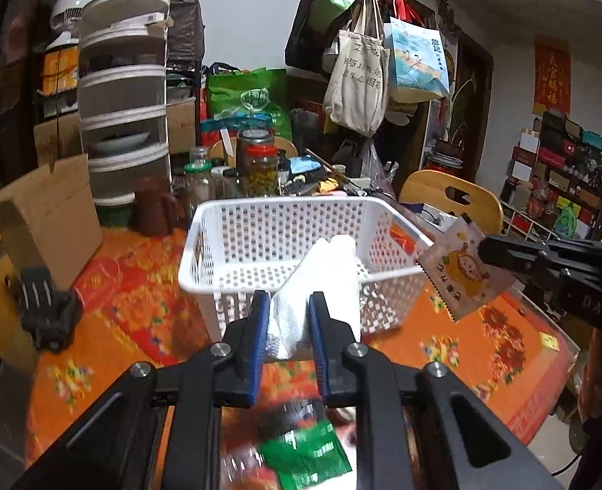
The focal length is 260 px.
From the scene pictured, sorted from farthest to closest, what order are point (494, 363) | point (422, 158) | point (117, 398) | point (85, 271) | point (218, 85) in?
point (422, 158) → point (218, 85) → point (85, 271) → point (494, 363) → point (117, 398)

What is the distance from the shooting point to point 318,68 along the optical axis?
1.062 meters

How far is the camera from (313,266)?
16.4cm

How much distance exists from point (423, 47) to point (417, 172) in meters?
0.610

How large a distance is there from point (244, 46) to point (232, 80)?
37.1 cm

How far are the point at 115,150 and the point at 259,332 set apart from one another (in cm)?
70.9

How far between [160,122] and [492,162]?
12.589ft

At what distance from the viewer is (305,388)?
1.007ft

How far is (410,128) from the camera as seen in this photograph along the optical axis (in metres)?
1.377

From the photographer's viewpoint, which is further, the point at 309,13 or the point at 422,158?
the point at 422,158

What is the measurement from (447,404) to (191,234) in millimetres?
350

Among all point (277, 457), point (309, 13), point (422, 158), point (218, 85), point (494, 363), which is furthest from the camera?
point (422, 158)

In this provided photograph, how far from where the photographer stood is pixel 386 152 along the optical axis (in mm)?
1386

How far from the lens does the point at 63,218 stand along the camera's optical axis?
35.7cm

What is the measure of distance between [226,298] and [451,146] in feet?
9.254

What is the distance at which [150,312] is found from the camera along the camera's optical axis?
0.381 metres

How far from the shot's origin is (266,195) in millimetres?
788

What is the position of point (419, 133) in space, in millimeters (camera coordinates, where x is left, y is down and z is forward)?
(-1244, -1134, 2357)

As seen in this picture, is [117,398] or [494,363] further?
[494,363]

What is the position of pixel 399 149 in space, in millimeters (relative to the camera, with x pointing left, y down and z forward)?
(-593, -561, 1420)

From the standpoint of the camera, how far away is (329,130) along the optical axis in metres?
1.417

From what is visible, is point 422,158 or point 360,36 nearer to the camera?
point 360,36

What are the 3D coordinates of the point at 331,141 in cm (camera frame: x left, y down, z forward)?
(-17.9, -58.0, 140.5)
